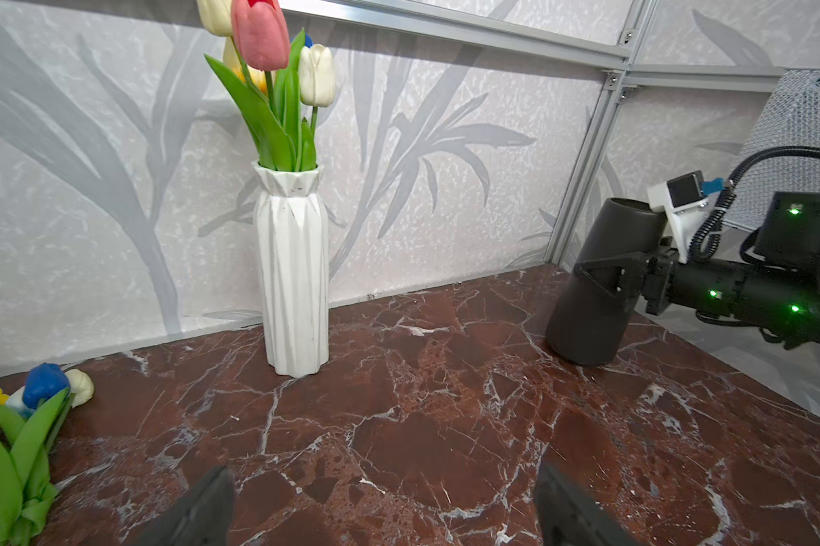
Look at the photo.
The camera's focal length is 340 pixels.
Would a small leftward shift of the gripper, as seen by the wrist camera, take it toward or away from the white vase?
toward
On a round trip from its current spot to the white vase and back, does the gripper's outbound leg head left in the camera view?
yes
